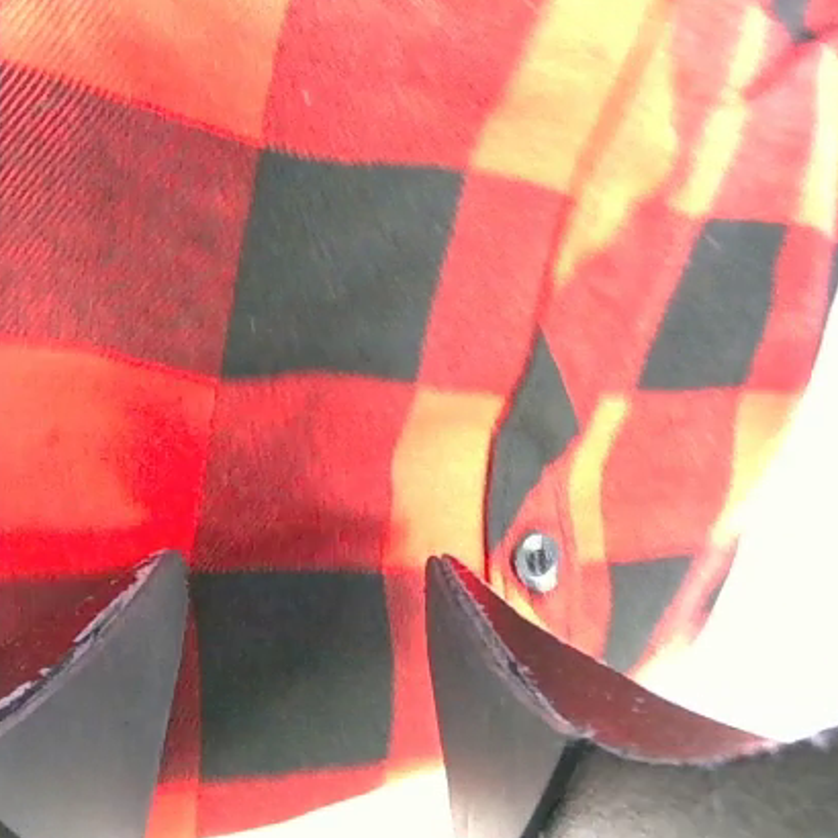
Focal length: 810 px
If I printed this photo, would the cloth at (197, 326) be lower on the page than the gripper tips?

no

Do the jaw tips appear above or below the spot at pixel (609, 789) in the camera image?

above

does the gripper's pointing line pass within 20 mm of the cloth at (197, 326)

no

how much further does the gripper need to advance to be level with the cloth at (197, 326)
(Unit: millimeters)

about 32 mm

